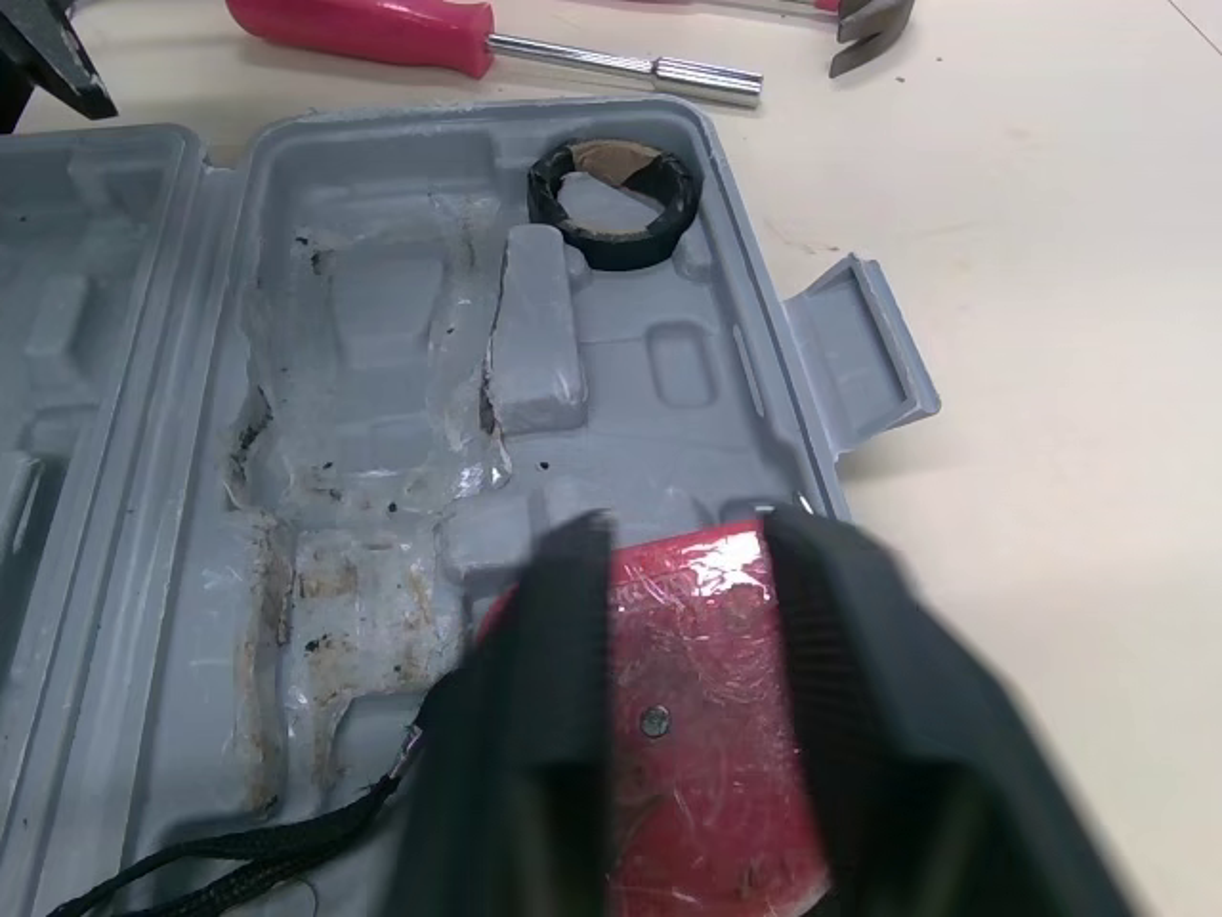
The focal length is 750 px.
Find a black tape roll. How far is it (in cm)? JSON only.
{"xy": [634, 167], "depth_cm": 20.9}
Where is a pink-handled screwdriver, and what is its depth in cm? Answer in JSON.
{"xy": [413, 33], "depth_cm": 24.8}
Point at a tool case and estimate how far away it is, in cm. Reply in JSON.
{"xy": [312, 383], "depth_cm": 17.9}
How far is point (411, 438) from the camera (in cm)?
17.6
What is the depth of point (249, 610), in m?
0.14
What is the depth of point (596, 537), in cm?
8.9
